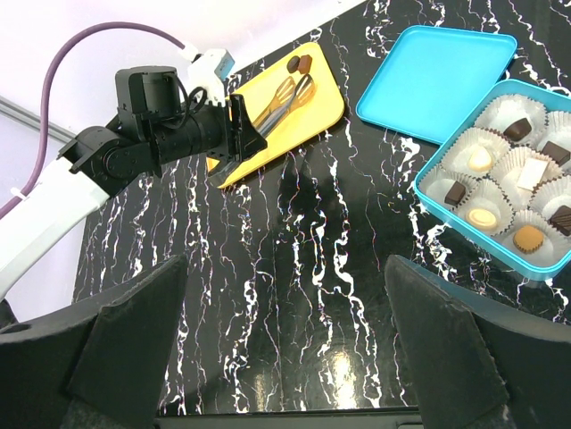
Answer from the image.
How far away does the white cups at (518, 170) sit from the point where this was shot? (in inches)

The depth is 17 in.

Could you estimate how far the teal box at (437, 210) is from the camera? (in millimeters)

Around 443 mm.

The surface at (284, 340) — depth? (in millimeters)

I'd estimate 534 mm.

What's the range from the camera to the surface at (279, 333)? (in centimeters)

Somewhere near 54 cm.

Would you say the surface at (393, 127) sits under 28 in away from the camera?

Yes.

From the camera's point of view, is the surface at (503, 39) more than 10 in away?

Yes.

